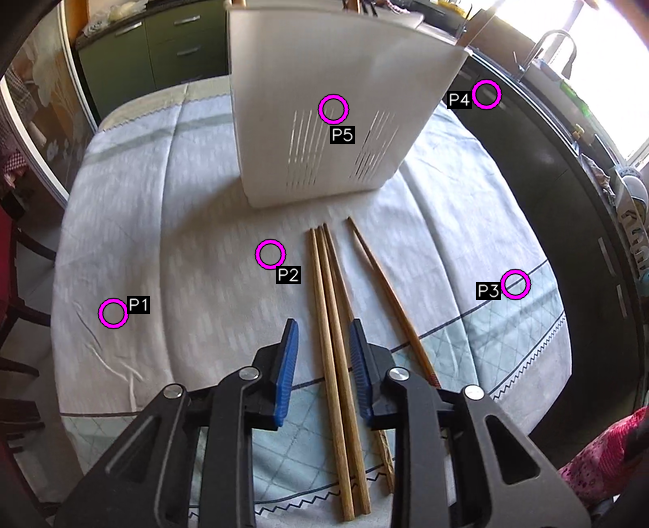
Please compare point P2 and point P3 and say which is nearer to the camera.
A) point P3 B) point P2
B)
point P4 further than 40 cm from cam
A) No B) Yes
B)
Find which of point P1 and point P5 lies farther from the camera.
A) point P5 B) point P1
B)
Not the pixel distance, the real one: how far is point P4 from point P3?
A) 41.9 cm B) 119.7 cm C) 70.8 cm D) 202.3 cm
C)
